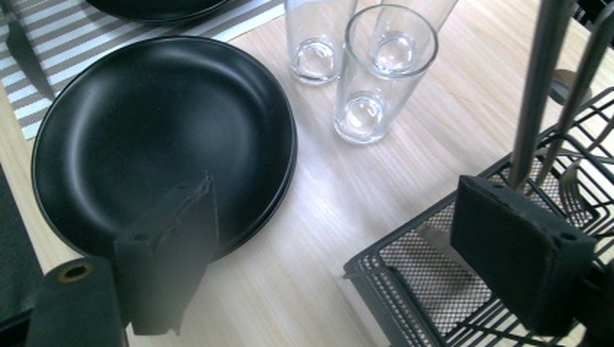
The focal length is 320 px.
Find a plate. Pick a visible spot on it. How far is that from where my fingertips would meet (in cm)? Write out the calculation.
Where the fingertips would meet: at (331, 191), depth ≈ 11.2 cm
Plate: at (173, 113), depth ≈ 29.3 cm
Forward = object depth − fingertip depth = 29.3 − 11.2 = 18.1 cm
Right of the fingertips ≈ -13.3 cm
Down from the fingertips ≈ -6.2 cm
Total distance = √(forward² + right² + down²) = √(18.1² + (-13.3)² + (-6.2)²) = 23.3 cm
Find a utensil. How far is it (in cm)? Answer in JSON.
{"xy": [18, 42], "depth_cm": 33.2}
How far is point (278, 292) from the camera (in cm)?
25.6
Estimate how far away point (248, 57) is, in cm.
28.9
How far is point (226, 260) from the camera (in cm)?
26.3
